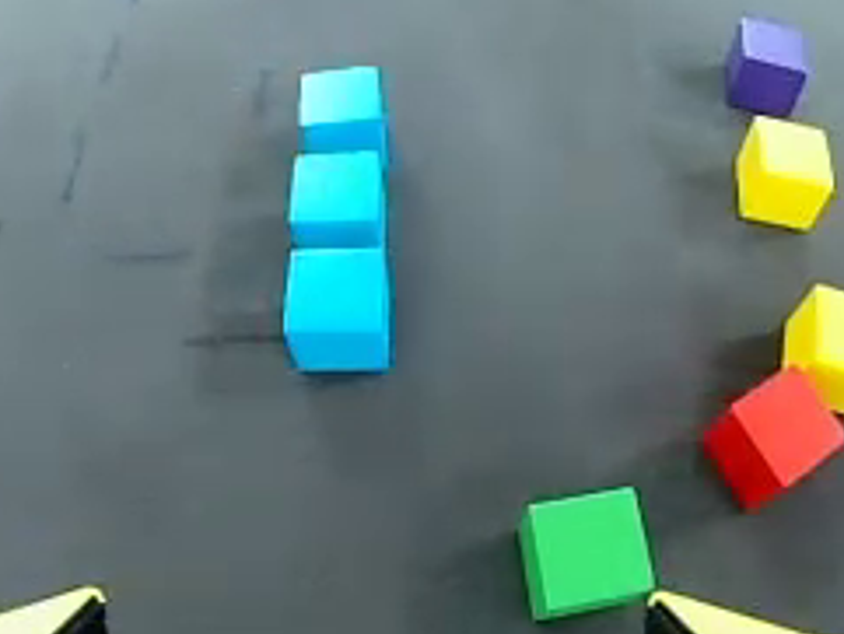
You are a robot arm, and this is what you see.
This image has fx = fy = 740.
which of the green cube at column 586, row 544 and the purple cube at column 772, row 54 does the camera see from farther away
Answer: The purple cube
which of the blue cube at column 334, row 285 and the red cube at column 779, row 432 does the camera see from farther away
Answer: The blue cube
In the real world, how wide is the blue cube at column 334, row 285?
Answer: Roughly 3.2 cm
